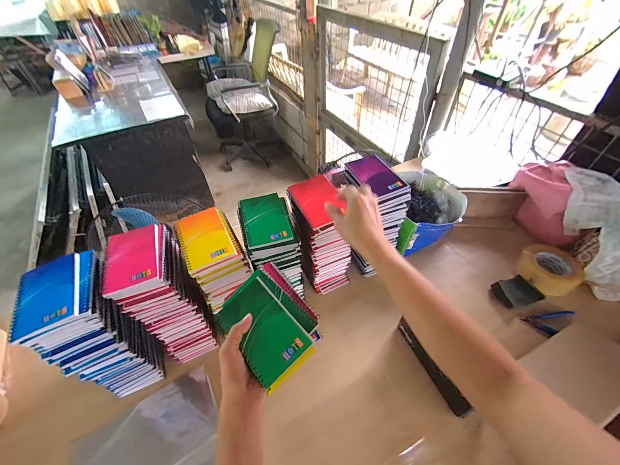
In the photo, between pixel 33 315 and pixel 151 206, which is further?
pixel 151 206

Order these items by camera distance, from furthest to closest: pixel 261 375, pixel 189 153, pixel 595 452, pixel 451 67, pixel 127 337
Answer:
pixel 189 153 > pixel 451 67 > pixel 127 337 > pixel 261 375 > pixel 595 452

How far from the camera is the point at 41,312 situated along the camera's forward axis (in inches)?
15.86

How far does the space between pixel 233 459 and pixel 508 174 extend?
3.788ft

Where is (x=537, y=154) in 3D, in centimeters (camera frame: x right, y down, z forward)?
(77.9, -26.5, 93.4)

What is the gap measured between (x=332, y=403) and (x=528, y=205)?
2.668 ft

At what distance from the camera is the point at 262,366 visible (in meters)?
0.355

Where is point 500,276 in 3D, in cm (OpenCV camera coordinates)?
(54.1, 12.4, 77.5)

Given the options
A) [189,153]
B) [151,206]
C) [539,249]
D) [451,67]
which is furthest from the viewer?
[189,153]

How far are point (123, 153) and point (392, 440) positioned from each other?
7.286 ft

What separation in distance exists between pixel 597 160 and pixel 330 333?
93.7 centimetres

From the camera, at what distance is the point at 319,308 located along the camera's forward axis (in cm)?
64.9

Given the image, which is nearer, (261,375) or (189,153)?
(261,375)

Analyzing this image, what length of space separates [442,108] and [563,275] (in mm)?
749

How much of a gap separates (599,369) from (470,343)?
662 millimetres

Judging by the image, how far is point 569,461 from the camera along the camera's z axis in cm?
23.3

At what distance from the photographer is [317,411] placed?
553mm

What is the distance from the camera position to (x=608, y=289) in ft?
2.357

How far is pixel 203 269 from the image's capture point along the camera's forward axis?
454mm

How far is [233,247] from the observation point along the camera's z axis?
0.477 metres

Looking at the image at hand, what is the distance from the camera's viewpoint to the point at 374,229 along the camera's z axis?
39.1 centimetres

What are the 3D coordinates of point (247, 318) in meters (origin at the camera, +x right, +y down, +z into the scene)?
(-0.087, 0.119, 0.380)

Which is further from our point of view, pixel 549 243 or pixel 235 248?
pixel 549 243
